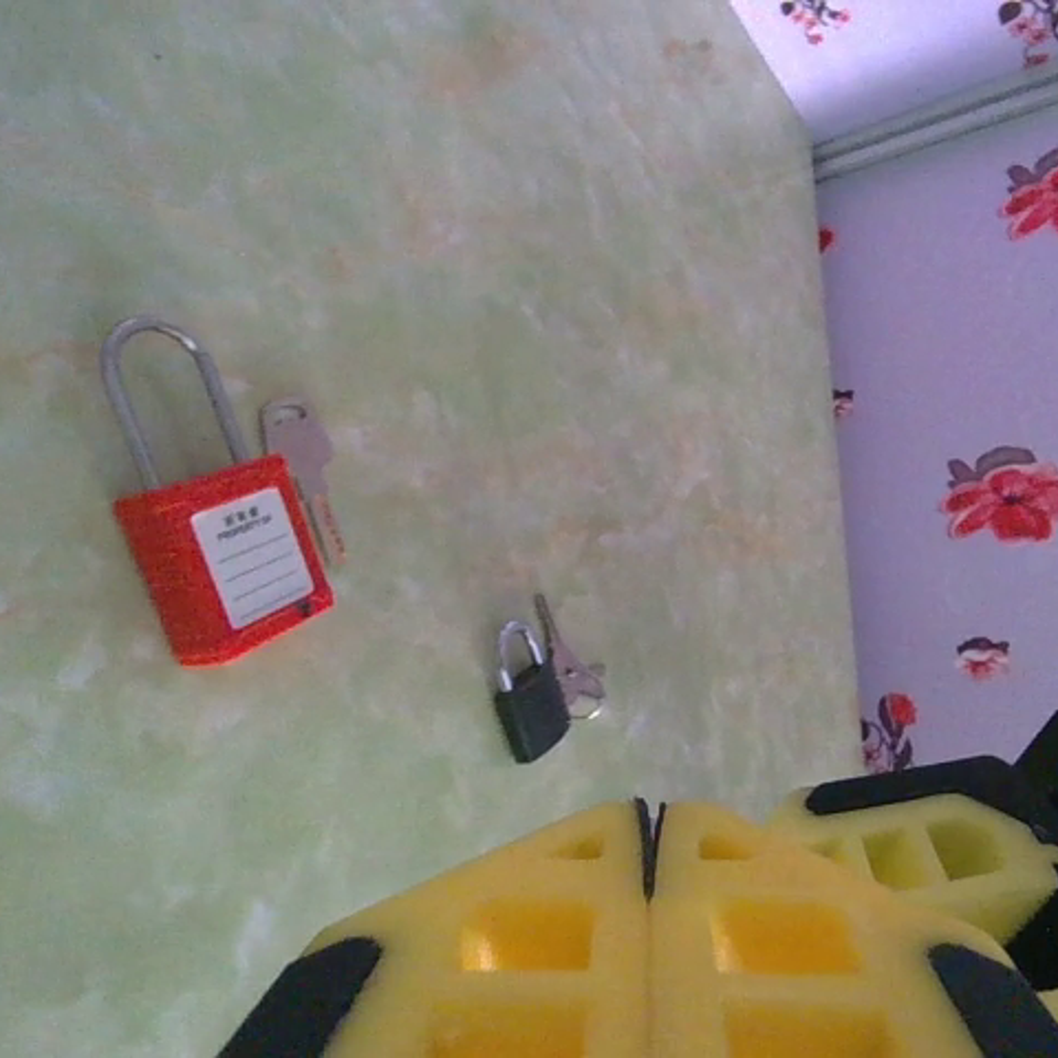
Which way, right or left, should you tell someone standing behind the camera and facing the same way to turn so the red-orange lock is straight ahead?
left
The red-orange lock would fall on which page of a book spread, right or left, if the image is printed as-is?
left
